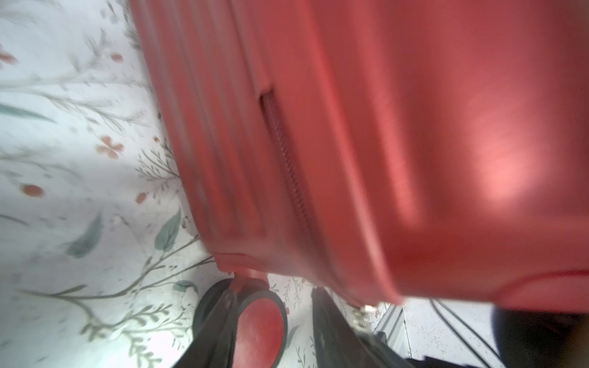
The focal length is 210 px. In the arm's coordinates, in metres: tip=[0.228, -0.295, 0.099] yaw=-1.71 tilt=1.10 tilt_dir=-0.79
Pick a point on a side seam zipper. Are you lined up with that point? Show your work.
Side seam zipper: pixel (286, 159)
Going straight down, the gripper lands at: (186, 283)
Gap right in the picture ≈ -0.021 m, after correcting for the viewing angle (in raw pixels, the point is right of the landing spot)
Gap up in the picture ≈ 0.053 m
Picture right, in the arm's axes = (cos(yaw), sin(yaw)) = (cos(-1.71), sin(-1.71)) = (-0.139, -0.990)
Picture up, in the arm's axes = (-sin(yaw), cos(yaw)) = (0.990, -0.139)
Move = gap right · picture right + gap up · picture up = -0.021 · (-0.139, -0.990) + 0.053 · (0.990, -0.139) = (0.055, 0.013) m
Goal = tip + move = (0.228, -0.295) + (0.055, 0.013) = (0.283, -0.282) m
Distance to move = √(0.055² + 0.013²) = 0.057 m
Lined up (within 0.02 m)? 0.057 ≥ 0.02, so no
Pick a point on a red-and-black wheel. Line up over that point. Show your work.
Red-and-black wheel: pixel (260, 331)
Going straight down, the gripper lands at: (186, 283)
Gap right in the picture ≈ 0.033 m
Gap up in the picture ≈ -0.028 m
Picture right, in the arm's axes = (cos(yaw), sin(yaw)) = (cos(-1.71), sin(-1.71)) = (-0.139, -0.990)
Picture up, in the arm's axes = (-sin(yaw), cos(yaw)) = (0.990, -0.139)
Move = gap right · picture right + gap up · picture up = 0.033 · (-0.139, -0.990) + (-0.028) · (0.990, -0.139) = (-0.032, -0.029) m
Goal = tip + move = (0.228, -0.295) + (-0.032, -0.029) = (0.196, -0.324) m
Distance to move = √((-0.032)² + (-0.029)²) = 0.043 m
Already lined up (within 0.02 m)? 0.043 ≥ 0.02, so no
